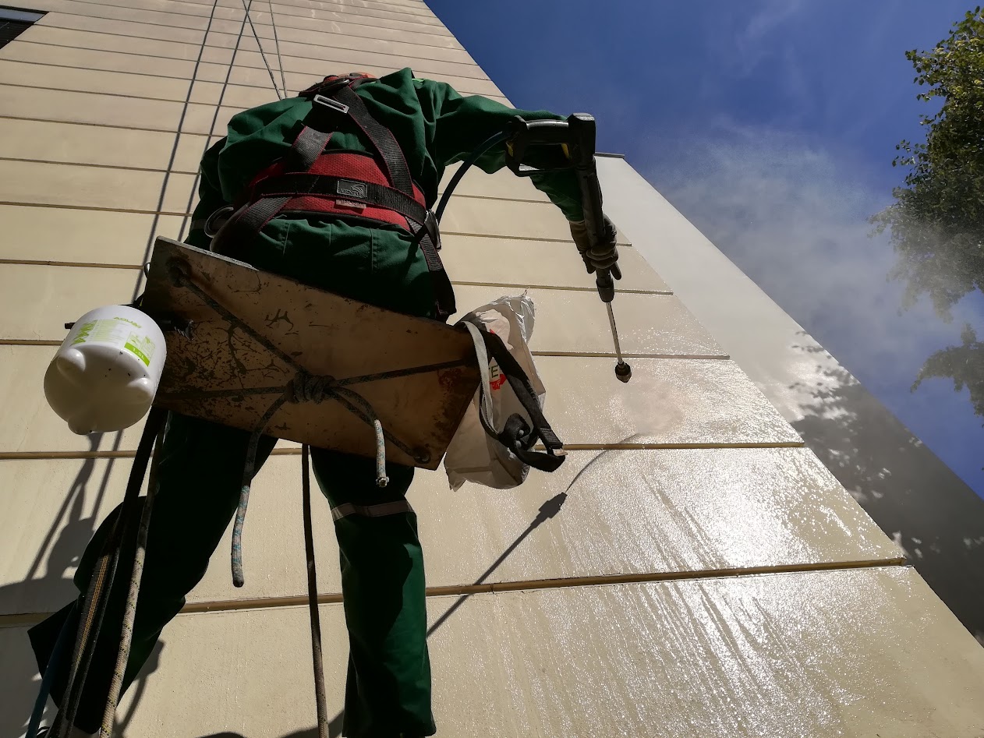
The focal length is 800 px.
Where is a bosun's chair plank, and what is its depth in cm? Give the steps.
Position in the image: (316, 347)
Edges: (142, 306), (466, 407)
Apparent size = sqrt((466 - 142)^2 + (407 - 306)^2) = 339 px
Real size ≈ 58.8 cm
Distance = focal length * real size / apparent size = 800 * 58.8 / 339 = 138.8 cm
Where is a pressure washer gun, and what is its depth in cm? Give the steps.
Position in the image: (581, 158)
Edges: (545, 121), (630, 377)
Apparent size = sqrt((630 - 545)^2 + (377 - 121)^2) = 270 px
Real size ≈ 58.8 cm
Distance = focal length * real size / apparent size = 800 * 58.8 / 270 = 174.2 cm
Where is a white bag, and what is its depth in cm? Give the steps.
Position in the image: (503, 404)
Edges: (497, 488), (509, 297)
Apparent size = sqrt((509 - 497)^2 + (488 - 297)^2) = 191 px
Real size ≈ 36.2 cm
Distance = focal length * real size / apparent size = 800 * 36.2 / 191 = 151.6 cm
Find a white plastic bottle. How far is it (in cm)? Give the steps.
Position in the image: (106, 370)
Edges: (69, 428), (143, 313)
Apparent size = sqrt((143 - 69)^2 + (428 - 313)^2) = 137 px
Real size ≈ 18.7 cm
Distance = focal length * real size / apparent size = 800 * 18.7 / 137 = 109.2 cm
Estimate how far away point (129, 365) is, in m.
1.088
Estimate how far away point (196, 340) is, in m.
1.338
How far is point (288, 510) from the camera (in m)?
2.028
